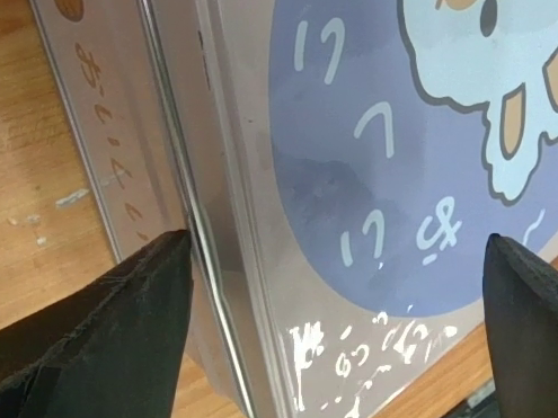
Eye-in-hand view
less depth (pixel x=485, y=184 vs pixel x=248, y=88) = Pixel x=248, y=88.
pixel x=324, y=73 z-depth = 5.5 inches.
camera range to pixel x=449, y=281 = 7.8 inches.
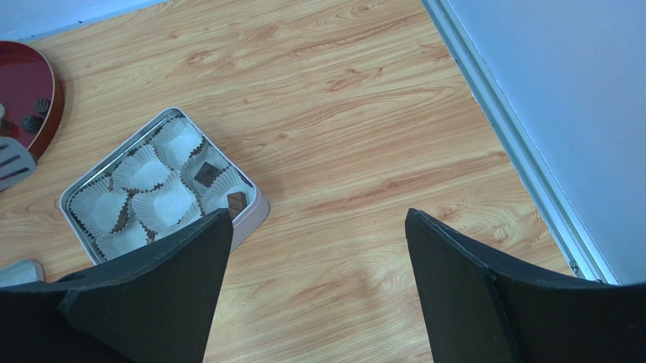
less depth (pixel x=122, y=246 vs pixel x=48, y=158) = Pixel x=122, y=246.
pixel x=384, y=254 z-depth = 14.6 inches.
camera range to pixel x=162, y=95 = 19.4 inches.
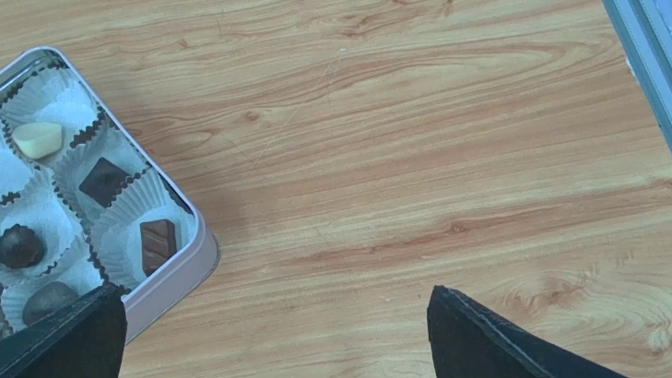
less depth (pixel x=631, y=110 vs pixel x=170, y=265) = Pixel x=170, y=265.
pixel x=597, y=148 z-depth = 16.2 inches.
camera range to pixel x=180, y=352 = 14.2 inches.
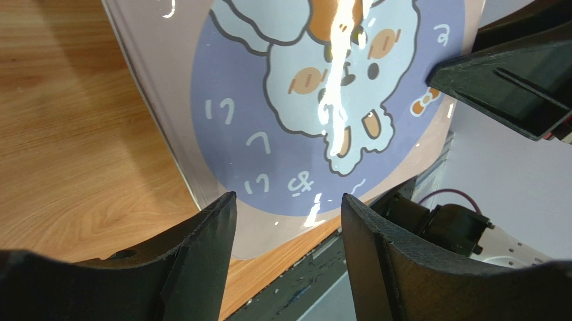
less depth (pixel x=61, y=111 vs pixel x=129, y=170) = Pixel x=61, y=111.
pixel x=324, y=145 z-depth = 6.7 inches.
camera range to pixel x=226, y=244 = 4.9 inches.
